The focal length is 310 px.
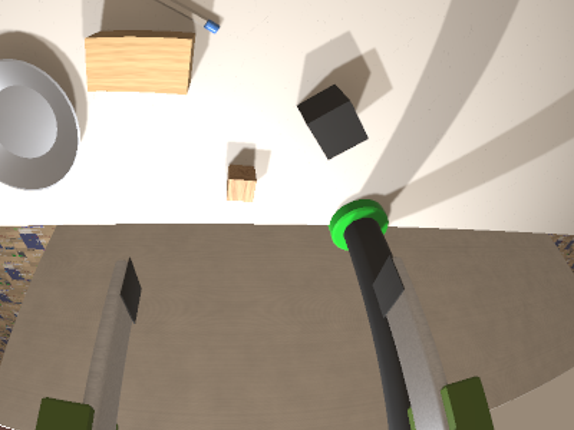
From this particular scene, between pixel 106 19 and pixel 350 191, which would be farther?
pixel 350 191

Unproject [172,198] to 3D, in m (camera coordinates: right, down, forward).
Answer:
(-0.148, -0.023, 0.384)

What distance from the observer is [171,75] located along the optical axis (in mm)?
242

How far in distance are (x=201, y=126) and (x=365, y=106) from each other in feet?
0.615

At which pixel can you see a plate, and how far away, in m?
(19, 125), 0.258 m

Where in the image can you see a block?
[139,60]

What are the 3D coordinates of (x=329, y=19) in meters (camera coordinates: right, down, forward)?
(0.051, -0.194, 0.266)

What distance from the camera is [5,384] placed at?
362 mm

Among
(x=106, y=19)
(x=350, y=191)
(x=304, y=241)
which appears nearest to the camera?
(x=106, y=19)

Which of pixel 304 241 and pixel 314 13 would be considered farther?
pixel 304 241

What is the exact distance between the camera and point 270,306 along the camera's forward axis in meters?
0.650

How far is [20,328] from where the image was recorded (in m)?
0.465

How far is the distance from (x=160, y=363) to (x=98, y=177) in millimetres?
377

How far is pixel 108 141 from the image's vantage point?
0.310 metres

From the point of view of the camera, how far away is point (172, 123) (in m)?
0.315

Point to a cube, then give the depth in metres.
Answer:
(333, 121), 0.292 metres

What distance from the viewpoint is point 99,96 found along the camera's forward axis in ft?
0.894

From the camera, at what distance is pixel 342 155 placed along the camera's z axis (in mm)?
380

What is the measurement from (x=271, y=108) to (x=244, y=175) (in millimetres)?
84

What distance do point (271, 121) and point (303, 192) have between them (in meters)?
0.113
